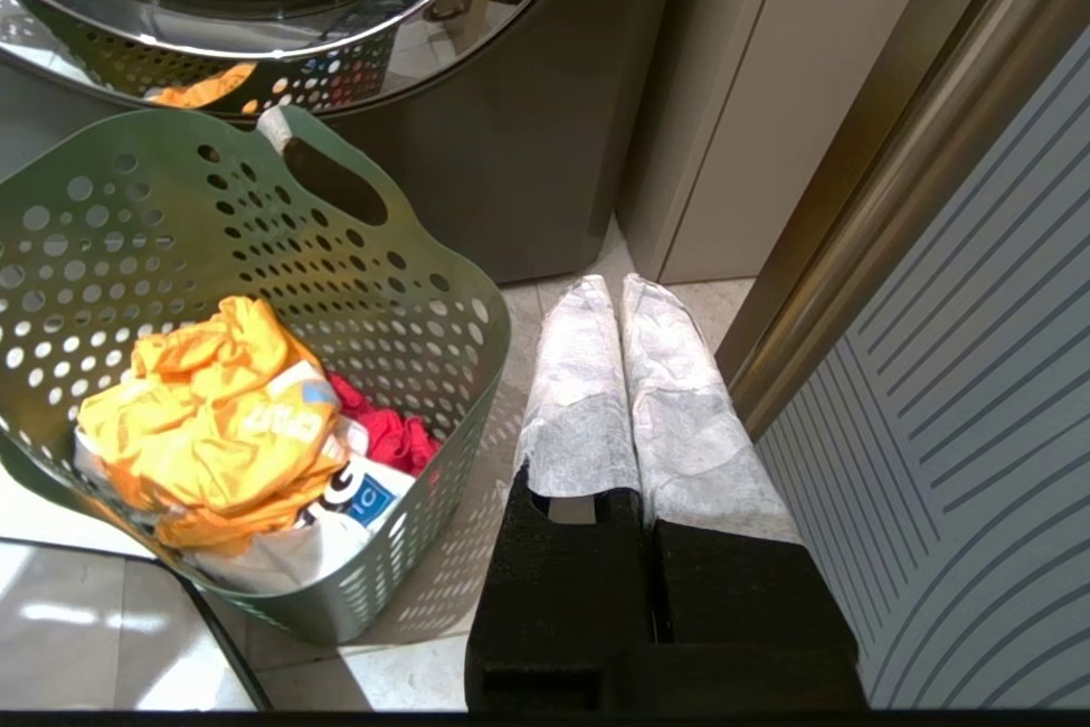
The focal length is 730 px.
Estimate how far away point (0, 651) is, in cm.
62.3
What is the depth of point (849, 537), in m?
0.38
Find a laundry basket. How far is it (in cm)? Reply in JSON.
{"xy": [163, 219], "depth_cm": 64.6}
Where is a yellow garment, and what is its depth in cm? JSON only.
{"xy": [218, 454], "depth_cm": 62.1}
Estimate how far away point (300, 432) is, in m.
0.64
